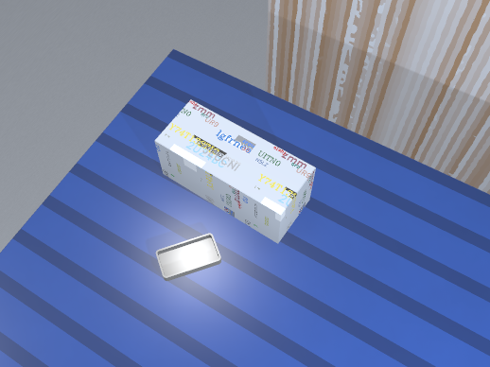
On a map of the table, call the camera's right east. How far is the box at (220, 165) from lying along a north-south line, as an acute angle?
55 degrees
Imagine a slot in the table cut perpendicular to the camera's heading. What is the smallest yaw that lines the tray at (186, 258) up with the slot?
20 degrees
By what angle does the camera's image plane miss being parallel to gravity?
60 degrees
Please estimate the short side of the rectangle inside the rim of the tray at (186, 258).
3.0cm
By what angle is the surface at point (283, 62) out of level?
90 degrees
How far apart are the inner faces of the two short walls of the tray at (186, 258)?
6.1cm
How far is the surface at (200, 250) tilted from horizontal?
0 degrees
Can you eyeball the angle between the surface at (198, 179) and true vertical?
0 degrees
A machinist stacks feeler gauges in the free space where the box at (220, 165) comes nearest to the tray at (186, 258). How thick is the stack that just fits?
3.4cm
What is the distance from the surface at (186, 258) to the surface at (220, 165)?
10.9cm
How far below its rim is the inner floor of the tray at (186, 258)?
0.8cm
